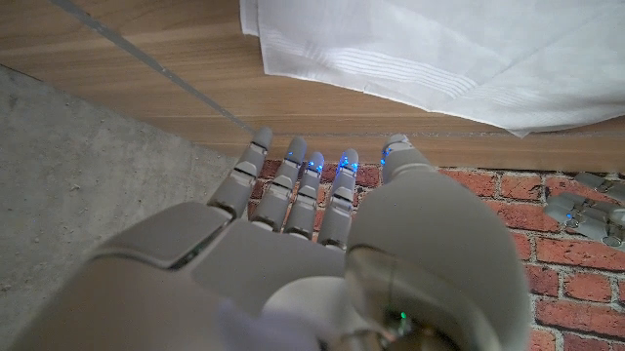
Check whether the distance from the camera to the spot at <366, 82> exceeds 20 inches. no
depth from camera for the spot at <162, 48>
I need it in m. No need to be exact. 0.21 metres
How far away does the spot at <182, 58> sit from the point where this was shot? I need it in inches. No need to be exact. 9 inches
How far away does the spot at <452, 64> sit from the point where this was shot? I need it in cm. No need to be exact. 20 centimetres
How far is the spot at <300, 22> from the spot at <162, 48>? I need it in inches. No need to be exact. 6 inches
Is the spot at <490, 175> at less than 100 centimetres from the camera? yes
